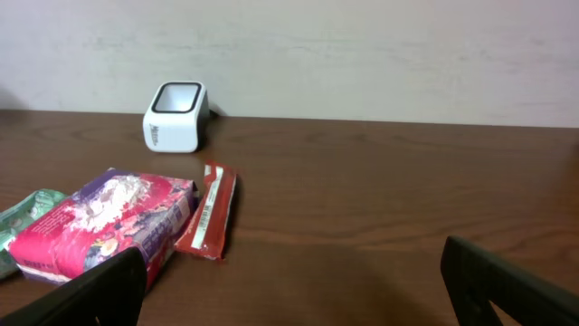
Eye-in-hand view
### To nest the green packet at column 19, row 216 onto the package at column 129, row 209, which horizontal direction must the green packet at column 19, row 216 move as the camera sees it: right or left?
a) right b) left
a)

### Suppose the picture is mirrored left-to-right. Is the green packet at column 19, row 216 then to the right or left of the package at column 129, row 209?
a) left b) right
b)

